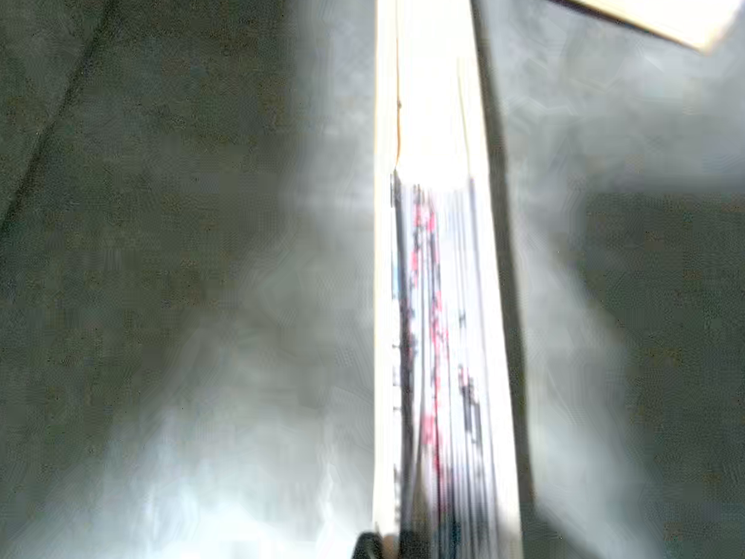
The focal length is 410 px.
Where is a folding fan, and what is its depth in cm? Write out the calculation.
Location: (447, 348)
Edges: (374, 307), (500, 297)
Size in the image = sqrt((500 - 374)**2 + (307 - 297)**2) = 126 px
True size ~ 3.5 cm
Depth = focal length * true size / size in the image = 410 * 3.5 / 126 = 11.4 cm
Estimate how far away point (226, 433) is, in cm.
11.3
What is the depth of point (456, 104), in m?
0.126
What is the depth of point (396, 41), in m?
0.133
